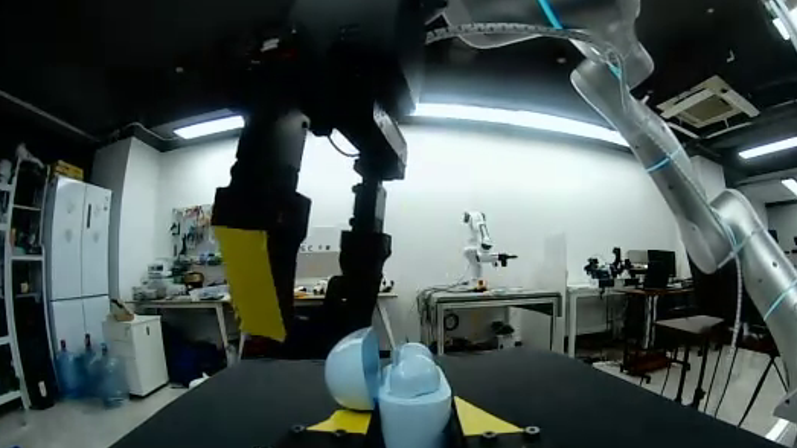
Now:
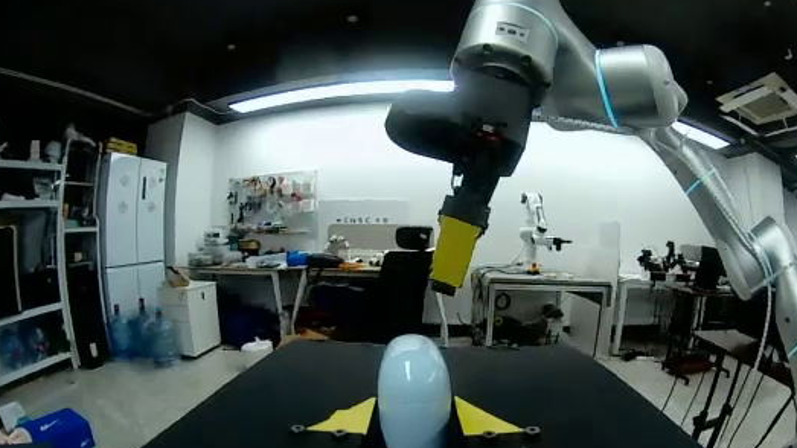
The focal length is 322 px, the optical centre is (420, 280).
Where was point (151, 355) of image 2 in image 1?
[100, 395]
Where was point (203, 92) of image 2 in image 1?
[149, 116]
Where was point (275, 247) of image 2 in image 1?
[218, 279]
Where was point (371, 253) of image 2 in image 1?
[314, 281]
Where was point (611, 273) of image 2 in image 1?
[560, 284]
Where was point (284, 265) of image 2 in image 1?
[227, 297]
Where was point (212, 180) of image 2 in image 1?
[156, 210]
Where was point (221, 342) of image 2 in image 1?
[169, 380]
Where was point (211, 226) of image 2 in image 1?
[154, 258]
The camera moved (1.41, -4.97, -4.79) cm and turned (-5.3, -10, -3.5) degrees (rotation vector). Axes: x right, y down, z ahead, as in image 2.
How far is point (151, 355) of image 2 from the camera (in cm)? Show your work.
In image 1: (100, 395)
Lens distortion: too large to triangulate
Depth by eye ≈ 194.2 cm
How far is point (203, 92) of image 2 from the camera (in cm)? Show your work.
In image 1: (149, 116)
Lens distortion: too large to triangulate
Depth by eye ≈ 259.2 cm
